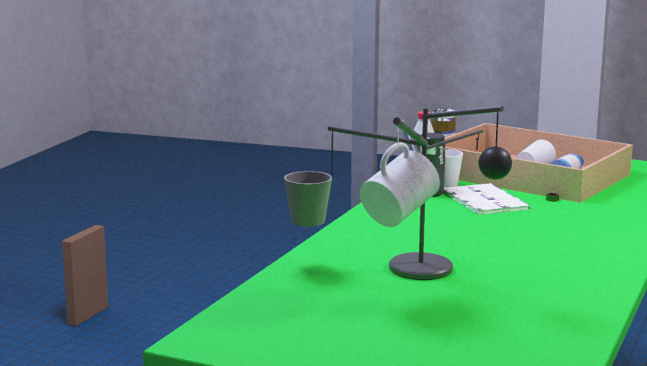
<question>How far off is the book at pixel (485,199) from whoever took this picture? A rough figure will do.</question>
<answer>About 2.4m.</answer>
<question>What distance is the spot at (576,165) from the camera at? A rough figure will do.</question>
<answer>About 2.6m.</answer>
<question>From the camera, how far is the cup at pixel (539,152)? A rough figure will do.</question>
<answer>About 2.6m.</answer>
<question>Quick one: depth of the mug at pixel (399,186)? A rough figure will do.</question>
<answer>About 1.8m.</answer>
